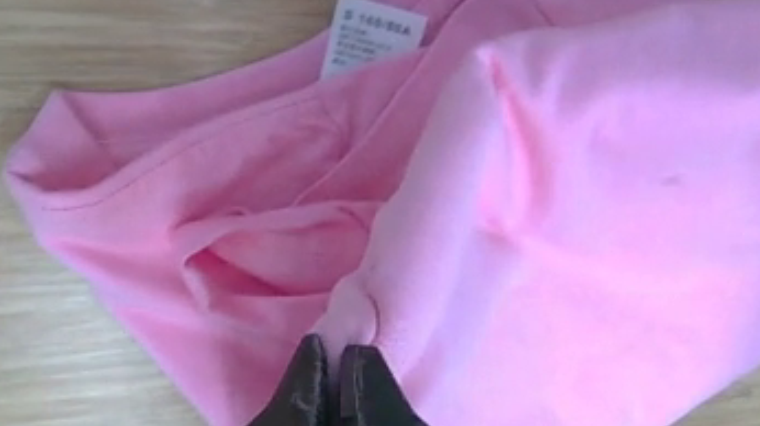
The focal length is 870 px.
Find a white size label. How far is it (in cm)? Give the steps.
Location: (370, 31)
Opposite edges: (330, 35), (401, 53)
Size in the image = sqrt((401 - 330)^2 + (53 - 35)^2) = 73 px
Physical size ≈ 2.4 cm
Distance = focal length * physical size / size in the image = 870 * 2.4 / 73 = 28.6 cm
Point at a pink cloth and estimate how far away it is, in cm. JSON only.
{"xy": [589, 200], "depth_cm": 20.4}
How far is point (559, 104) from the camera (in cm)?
19.1
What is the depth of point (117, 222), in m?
0.26
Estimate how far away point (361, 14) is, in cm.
27.6
